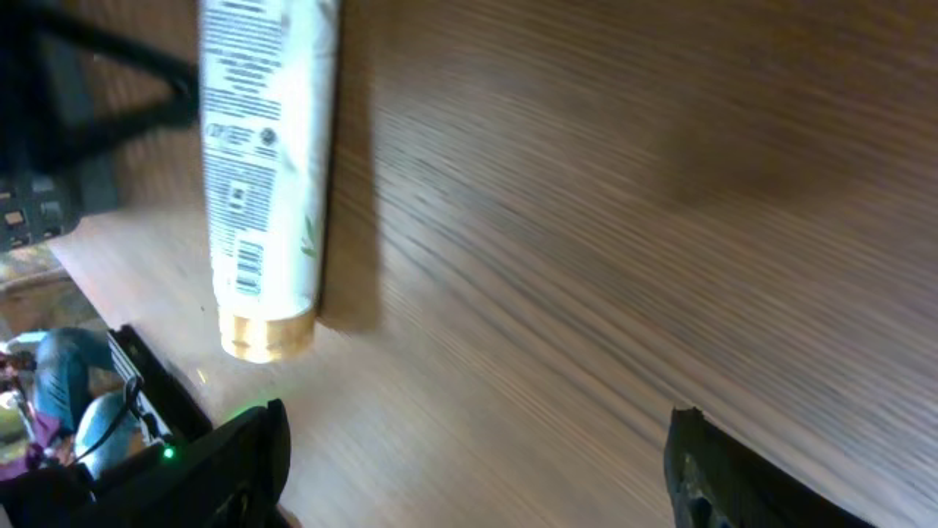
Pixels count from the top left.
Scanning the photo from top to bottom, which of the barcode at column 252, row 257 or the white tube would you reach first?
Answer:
The white tube
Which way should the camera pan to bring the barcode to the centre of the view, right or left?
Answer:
Left
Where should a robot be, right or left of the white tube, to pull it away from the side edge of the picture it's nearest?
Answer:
Right
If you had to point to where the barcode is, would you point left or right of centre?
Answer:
Left
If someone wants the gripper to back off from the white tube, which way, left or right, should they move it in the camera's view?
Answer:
Right
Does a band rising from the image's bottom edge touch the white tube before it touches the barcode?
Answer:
No
